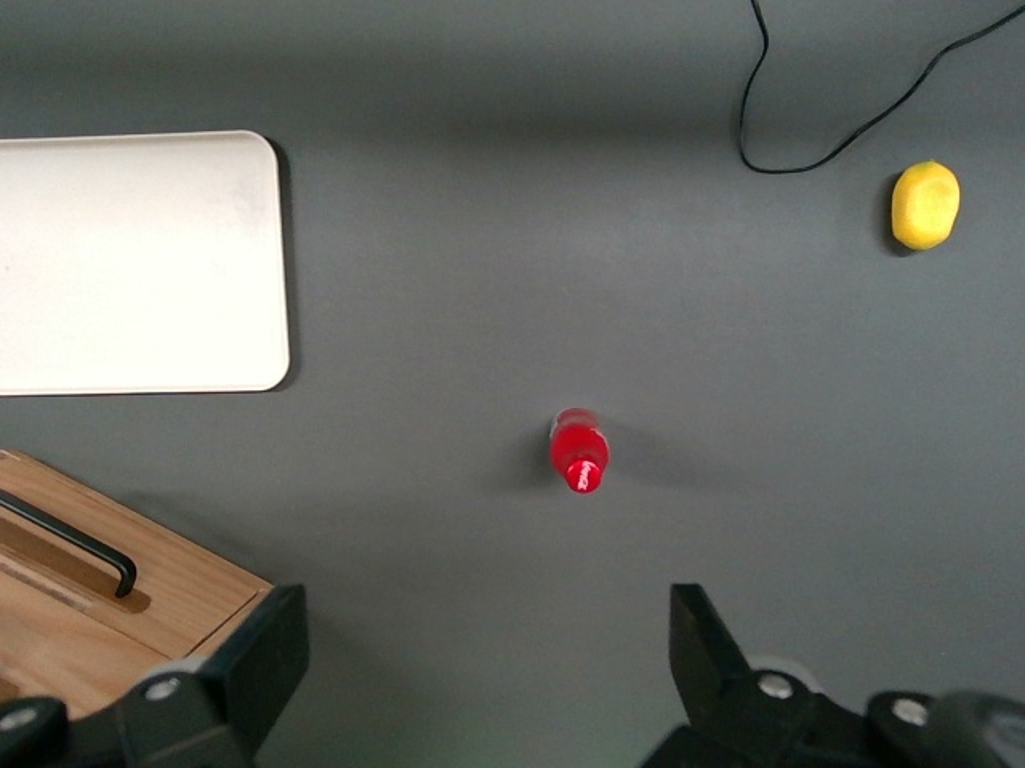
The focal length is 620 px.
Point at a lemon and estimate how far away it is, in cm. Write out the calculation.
Location: (926, 192)
Opposite edges: (925, 162), (925, 248)
Size in pixels = 248 - 162 = 86 px
Real size ≈ 8.2 cm
Distance from the camera = focal length * real size / size in pixels = 620 * 8.2 / 86 = 59.1 cm
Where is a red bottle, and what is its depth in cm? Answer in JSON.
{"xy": [578, 452], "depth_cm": 49.2}
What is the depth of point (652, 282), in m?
0.63
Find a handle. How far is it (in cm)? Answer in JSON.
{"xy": [101, 551], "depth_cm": 54.5}
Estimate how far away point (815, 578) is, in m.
0.66
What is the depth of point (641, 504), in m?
0.66
